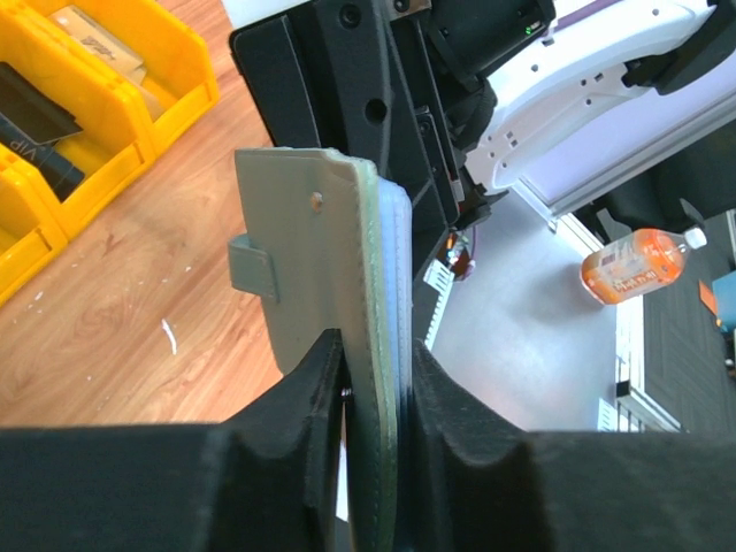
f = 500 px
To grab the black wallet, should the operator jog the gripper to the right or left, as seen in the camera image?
left

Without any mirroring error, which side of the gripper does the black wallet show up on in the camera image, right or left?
left

